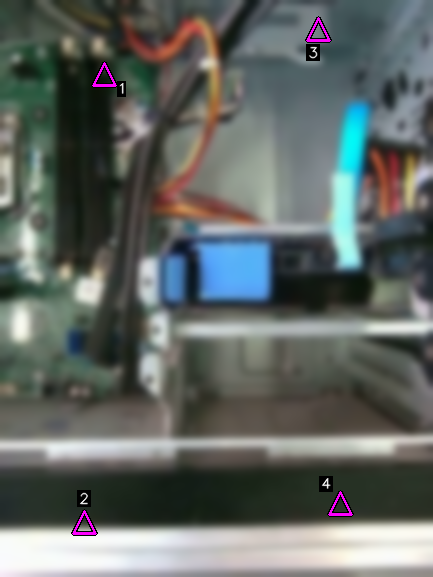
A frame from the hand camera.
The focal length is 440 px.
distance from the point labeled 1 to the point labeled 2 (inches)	11
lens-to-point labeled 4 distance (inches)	6
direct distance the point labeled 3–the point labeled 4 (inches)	10
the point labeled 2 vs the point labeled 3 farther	point labeled 3
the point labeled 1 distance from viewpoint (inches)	12
